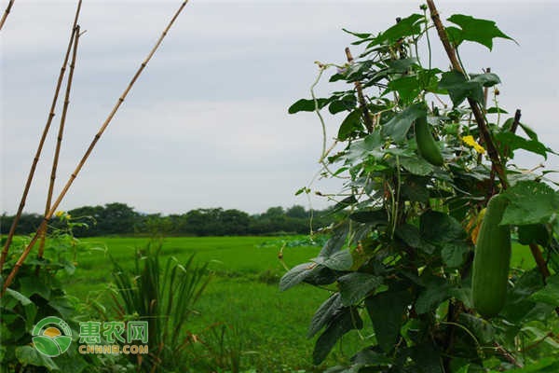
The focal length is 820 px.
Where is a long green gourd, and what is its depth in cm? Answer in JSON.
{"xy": [491, 260], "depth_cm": 233.6}
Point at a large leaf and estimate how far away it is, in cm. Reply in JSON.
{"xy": [473, 31], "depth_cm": 257.1}
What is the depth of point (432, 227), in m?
2.785
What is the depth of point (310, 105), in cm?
314.0
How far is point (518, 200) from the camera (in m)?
2.317
